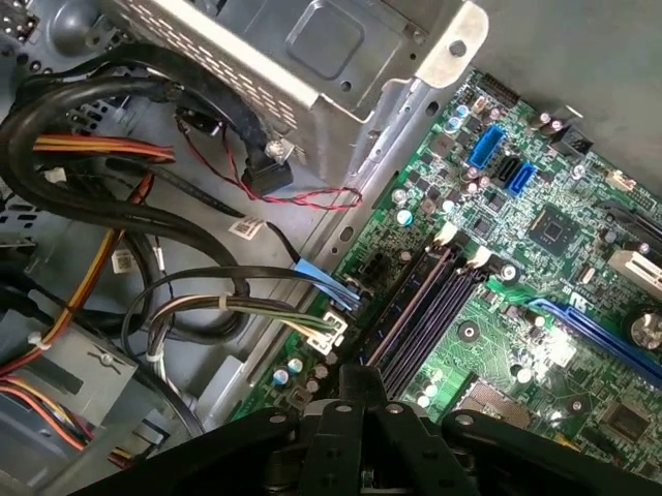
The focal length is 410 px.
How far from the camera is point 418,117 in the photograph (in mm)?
229

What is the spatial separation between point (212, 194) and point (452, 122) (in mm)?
136

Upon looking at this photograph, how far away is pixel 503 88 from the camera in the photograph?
21.5 centimetres

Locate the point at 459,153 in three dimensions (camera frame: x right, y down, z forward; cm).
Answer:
(6.9, -5.3, 22.0)

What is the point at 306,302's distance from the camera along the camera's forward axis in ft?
0.759

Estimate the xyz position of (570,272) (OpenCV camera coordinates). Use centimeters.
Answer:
(13.2, 1.1, 22.4)

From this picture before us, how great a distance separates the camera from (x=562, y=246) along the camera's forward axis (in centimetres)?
22.2

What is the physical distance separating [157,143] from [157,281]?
0.302ft

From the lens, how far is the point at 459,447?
0.334 ft

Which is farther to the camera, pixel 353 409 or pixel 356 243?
pixel 356 243

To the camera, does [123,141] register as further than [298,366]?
No

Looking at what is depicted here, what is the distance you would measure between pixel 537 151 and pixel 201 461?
0.714 ft

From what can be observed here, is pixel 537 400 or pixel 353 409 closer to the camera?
pixel 353 409

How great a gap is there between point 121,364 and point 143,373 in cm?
1.0

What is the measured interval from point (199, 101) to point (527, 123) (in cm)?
17.2

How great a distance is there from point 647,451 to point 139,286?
307 millimetres

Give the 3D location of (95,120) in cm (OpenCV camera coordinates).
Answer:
(-12.7, -7.1, 21.8)

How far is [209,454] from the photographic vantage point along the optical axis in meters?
0.087

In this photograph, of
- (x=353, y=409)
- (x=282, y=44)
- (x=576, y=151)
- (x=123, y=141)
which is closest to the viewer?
(x=353, y=409)

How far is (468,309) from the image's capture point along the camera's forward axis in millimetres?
224

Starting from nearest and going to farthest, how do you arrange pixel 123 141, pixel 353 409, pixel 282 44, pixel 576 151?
pixel 353 409
pixel 123 141
pixel 576 151
pixel 282 44

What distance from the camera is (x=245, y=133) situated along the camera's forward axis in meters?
0.144

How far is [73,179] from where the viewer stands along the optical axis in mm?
179
